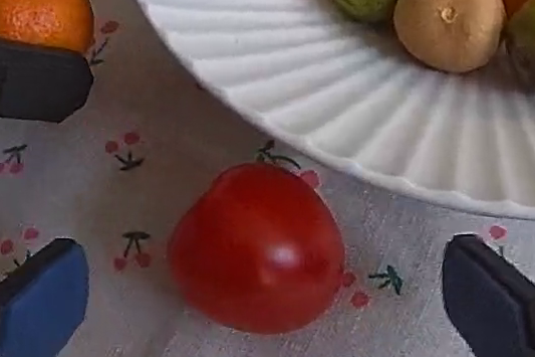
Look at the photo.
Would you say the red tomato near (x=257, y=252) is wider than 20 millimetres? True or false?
True.
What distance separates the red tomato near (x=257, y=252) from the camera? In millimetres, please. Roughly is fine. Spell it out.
One hundred forty-eight millimetres.
